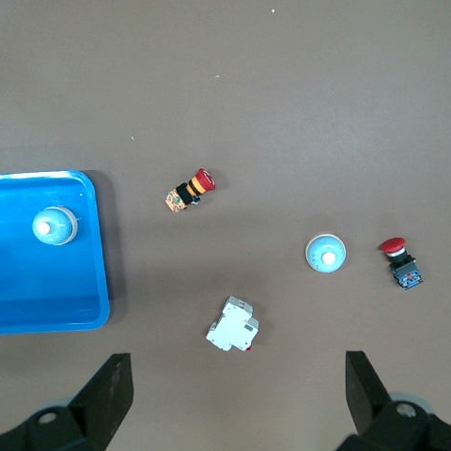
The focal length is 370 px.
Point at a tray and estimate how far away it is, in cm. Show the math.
Location: (44, 287)
Edge pixels: (27, 173), (35, 331)
Apparent span = √((35 - 27)² + (331 - 173)²) = 158 px
Real span ≈ 26.2 cm
Distance from the camera = focal length · real span / apparent span = 370 · 26.2 / 158 = 61.4 cm
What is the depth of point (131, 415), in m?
0.658
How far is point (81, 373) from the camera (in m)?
0.647
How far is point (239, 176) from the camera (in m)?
0.588
